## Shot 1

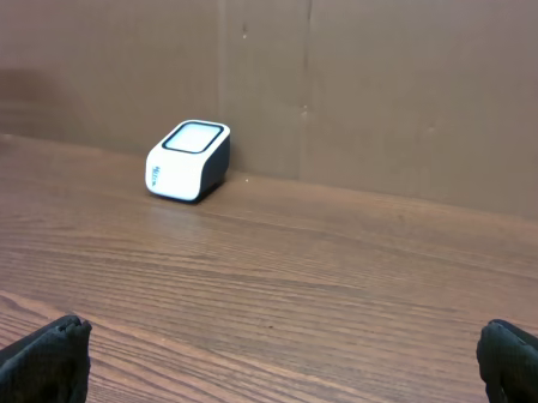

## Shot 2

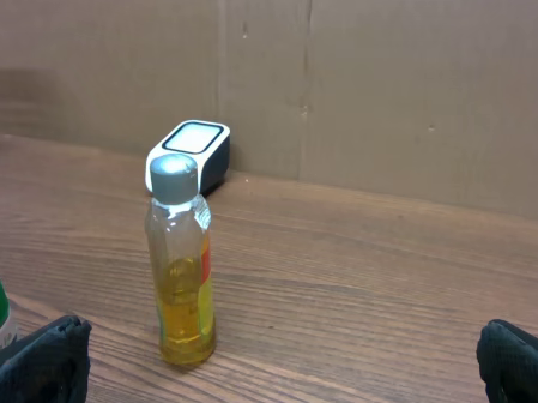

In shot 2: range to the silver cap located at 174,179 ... 10.0 in
